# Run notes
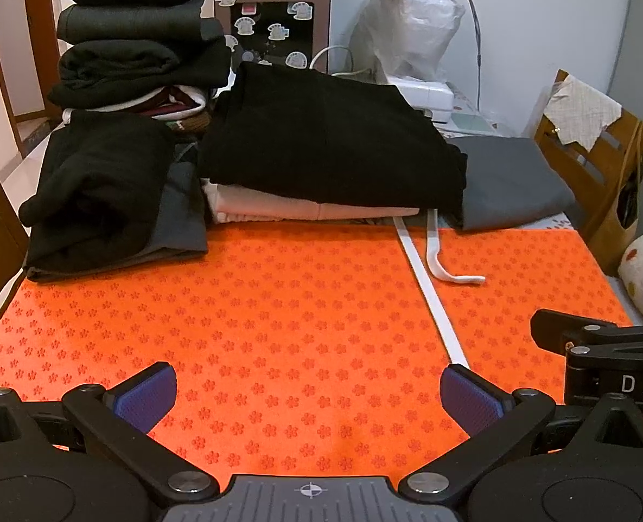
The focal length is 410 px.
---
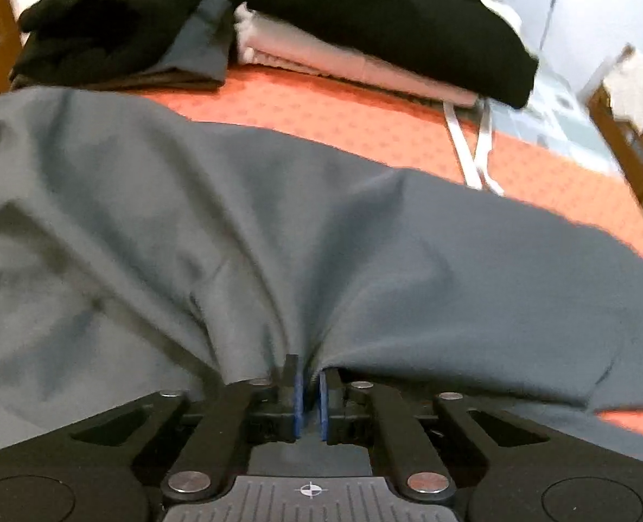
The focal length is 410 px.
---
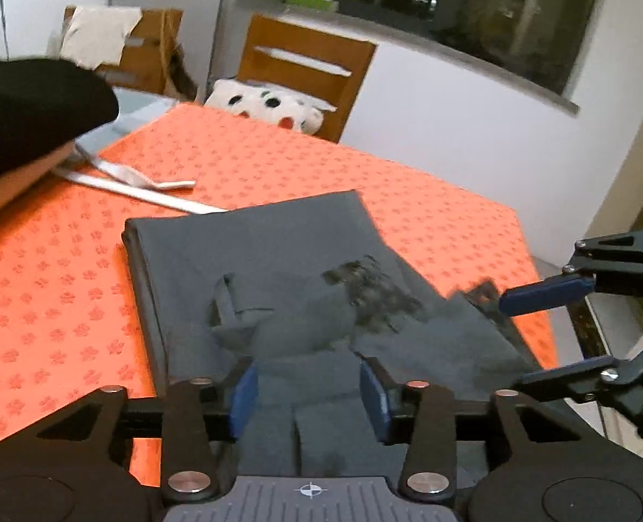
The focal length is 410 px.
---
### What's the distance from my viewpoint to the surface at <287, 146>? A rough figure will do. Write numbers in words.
Fifty-five centimetres.

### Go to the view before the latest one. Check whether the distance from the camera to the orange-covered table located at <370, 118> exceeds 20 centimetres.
Yes.

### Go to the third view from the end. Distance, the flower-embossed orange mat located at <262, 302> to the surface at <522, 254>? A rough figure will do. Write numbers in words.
Thirty-five centimetres.

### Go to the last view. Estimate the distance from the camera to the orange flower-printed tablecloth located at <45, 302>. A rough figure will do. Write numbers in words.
Twenty-five centimetres.

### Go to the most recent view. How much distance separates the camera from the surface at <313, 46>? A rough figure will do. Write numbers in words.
One hundred nine centimetres.

